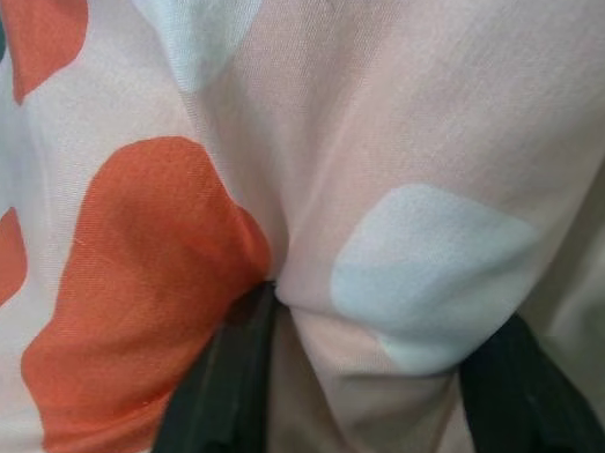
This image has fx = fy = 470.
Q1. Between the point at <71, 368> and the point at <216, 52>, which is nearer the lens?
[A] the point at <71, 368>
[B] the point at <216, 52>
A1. B

